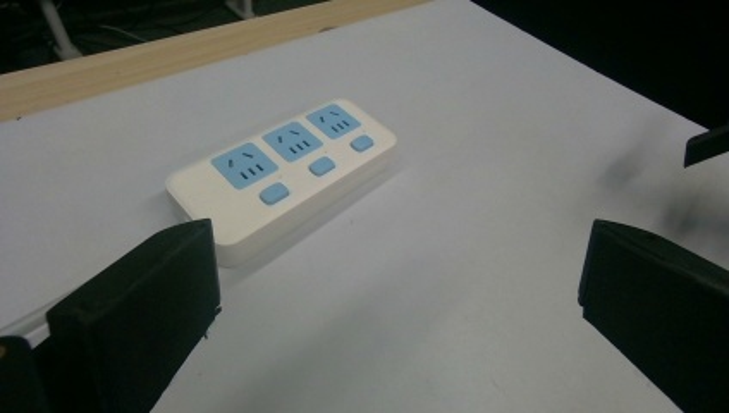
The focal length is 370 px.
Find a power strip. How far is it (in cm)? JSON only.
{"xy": [284, 178], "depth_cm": 25.6}
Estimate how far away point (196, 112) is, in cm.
32.3
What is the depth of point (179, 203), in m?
0.230
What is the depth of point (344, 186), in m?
0.280
